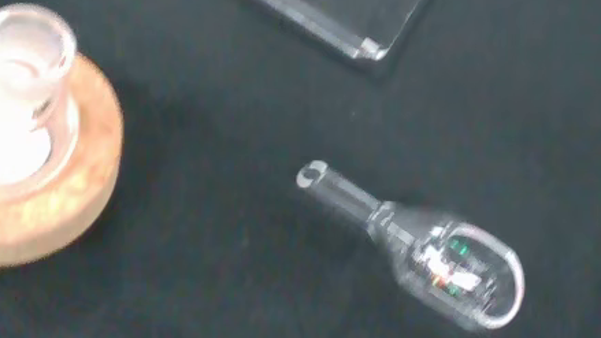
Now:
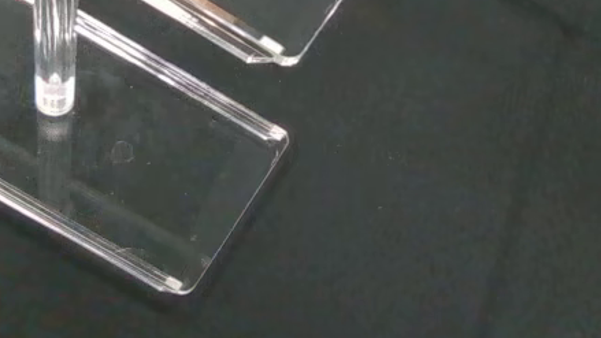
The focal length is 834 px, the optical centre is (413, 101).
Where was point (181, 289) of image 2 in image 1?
[373, 55]
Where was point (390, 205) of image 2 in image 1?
[548, 4]
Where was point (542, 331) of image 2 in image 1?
out of view
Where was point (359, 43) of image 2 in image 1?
out of view
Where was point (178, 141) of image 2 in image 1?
out of view
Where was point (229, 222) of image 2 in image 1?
[408, 5]
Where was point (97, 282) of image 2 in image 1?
[301, 44]
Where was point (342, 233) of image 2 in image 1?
[507, 23]
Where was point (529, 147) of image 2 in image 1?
out of view
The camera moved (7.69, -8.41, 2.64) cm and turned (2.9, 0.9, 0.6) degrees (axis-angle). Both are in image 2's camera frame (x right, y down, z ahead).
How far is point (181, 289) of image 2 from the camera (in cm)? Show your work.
Same point in image 1: (373, 55)
Lens distortion: small
Corrected for the turn = (373, 55) rotated by (-2.9, -0.9, -0.6) degrees = (360, 98)
Parallax in y = 98 - 289 = -191 px
Pixels from centre = 98 - 101 = -3 px
Depth = (focal length * move down - pixels from centre * move ahead) / parallax = (834 * (-8.41) - (-3) * 2.64) / (-191) = (-7013.94 - (-7.92)) / (-191) = -7006.02 / (-191) = 36.7 cm
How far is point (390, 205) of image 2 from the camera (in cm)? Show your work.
Same point in image 1: (548, 4)
Lens distortion: small
Corrected for the turn = (548, 4) rotated by (-2.9, -0.9, -0.6) degrees = (533, 45)
Parallax in y = 45 - 205 = -160 px
Pixels from centre = 45 - 101 = -56 px
Depth = (focal length * move down - pixels from centre * move ahead) / parallax = (834 * (-8.41) - (-56) * 2.64) / (-160) = (-7013.94 - (-147.84)) / (-160) = -6866.1 / (-160) = 42.9 cm
